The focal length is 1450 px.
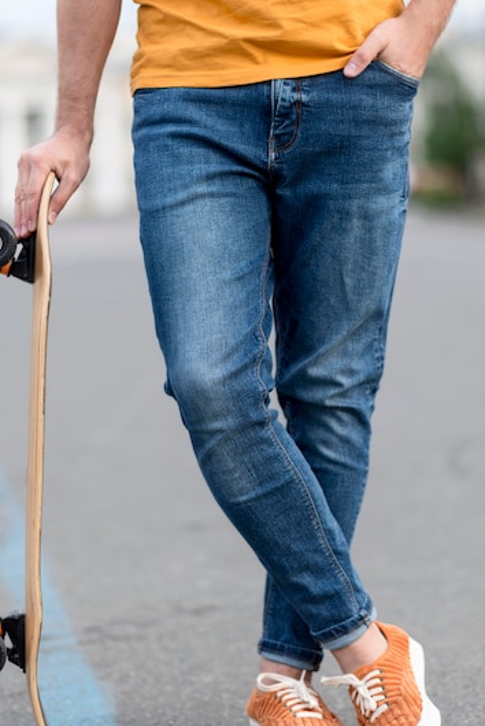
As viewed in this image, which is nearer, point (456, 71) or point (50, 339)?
point (50, 339)

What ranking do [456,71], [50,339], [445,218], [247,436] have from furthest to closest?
[456,71] > [445,218] > [50,339] > [247,436]

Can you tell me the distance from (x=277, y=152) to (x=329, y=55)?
17 cm

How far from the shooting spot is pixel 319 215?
7.72 ft

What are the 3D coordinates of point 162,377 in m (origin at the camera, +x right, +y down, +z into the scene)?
(-0.45, 0.08, 8.15)

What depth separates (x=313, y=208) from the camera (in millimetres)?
2359

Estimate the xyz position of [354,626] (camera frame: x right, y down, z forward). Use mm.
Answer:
(184, 434, 2387)

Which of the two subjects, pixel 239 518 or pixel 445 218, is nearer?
pixel 239 518

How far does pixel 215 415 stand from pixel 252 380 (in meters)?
0.09

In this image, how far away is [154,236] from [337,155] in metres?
0.32

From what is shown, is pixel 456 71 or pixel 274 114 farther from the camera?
pixel 456 71

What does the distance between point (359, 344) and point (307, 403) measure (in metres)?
0.13

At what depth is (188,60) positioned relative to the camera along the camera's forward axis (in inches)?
91.1

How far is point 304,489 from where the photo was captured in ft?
7.65

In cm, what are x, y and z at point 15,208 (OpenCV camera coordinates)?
(-38, -26, 245)

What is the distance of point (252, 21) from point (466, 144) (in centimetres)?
7669

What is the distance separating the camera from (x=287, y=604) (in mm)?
2520

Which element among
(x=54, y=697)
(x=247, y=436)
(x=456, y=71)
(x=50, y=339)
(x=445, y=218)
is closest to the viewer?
(x=247, y=436)

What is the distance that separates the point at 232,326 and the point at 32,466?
0.41 meters

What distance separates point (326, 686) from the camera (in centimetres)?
293

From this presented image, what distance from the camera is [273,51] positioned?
2296 mm

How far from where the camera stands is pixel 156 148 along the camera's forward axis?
2317mm

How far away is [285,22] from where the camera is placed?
228 cm
